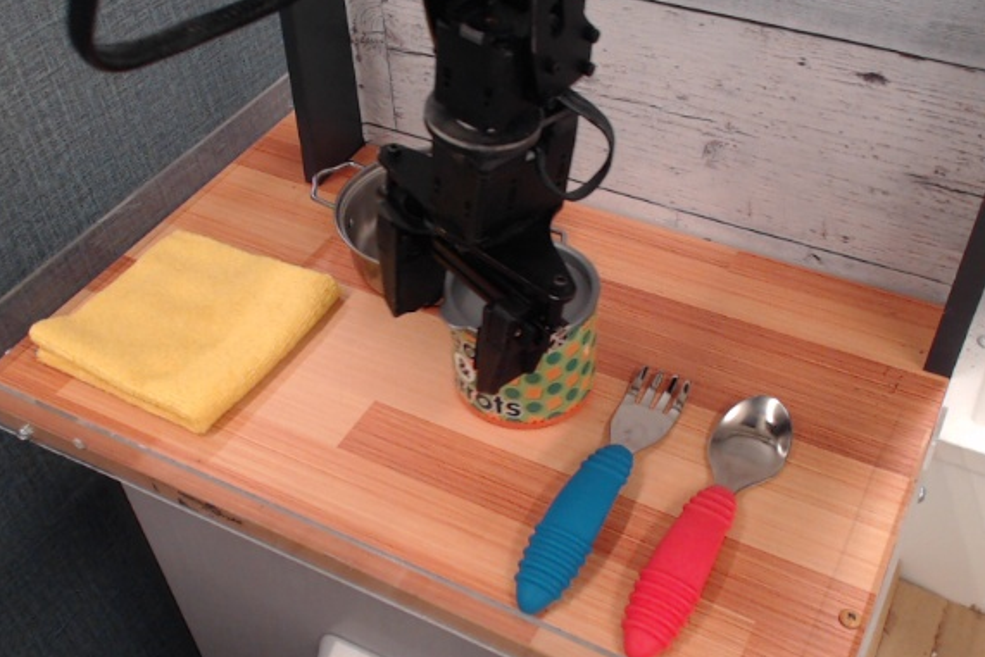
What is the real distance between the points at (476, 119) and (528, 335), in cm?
8.2
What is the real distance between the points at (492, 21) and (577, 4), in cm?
2.7
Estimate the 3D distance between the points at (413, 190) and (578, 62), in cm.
8.2
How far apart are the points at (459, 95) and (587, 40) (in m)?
0.046
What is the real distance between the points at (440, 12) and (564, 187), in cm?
8.7
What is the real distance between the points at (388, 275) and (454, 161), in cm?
7.9
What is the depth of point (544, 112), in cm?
35.7
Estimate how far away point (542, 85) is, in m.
0.329
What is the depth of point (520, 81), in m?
0.332
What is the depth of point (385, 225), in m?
0.405
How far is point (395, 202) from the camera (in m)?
0.406
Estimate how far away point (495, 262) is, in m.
0.369
